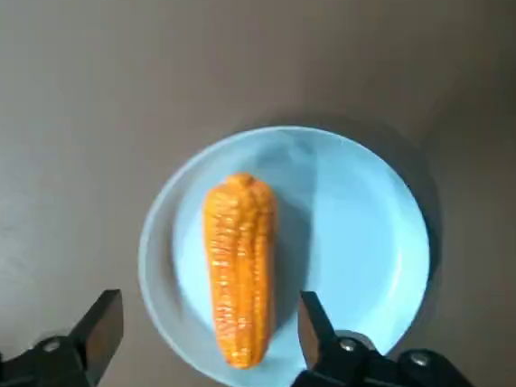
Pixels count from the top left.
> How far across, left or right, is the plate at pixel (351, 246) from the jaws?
Looks like 3.5 inches right.
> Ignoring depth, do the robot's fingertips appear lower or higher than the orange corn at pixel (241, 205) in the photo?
In the photo, the robot's fingertips appear lower than the orange corn at pixel (241, 205).
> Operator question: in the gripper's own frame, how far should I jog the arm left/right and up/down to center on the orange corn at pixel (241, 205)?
You'd move 0.6 inches right and 1.3 inches up.
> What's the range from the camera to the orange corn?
It's 7.7 inches away.
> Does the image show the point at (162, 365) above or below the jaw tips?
In the image, the point at (162, 365) is below the jaw tips.
